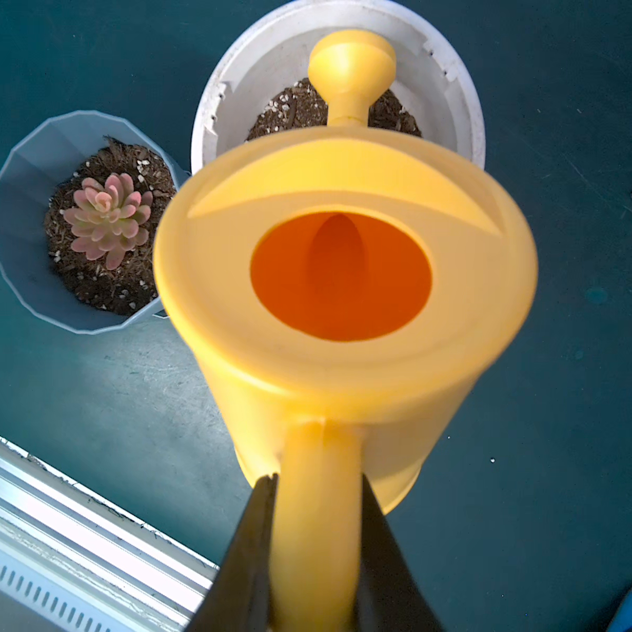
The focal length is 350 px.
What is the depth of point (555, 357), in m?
0.340
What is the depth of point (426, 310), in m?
0.072
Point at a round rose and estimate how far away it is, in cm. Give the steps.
Position in the image: (351, 60)
Endpoints: (308, 77), (395, 78)
Size in pixels = √((395 - 308)² + (78 - 77)²) = 87 px
True size ≈ 4.2 cm
Distance from the camera = focal length · true size / size in pixels = 350 · 4.2 / 87 = 16.9 cm
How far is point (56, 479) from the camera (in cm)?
38.9
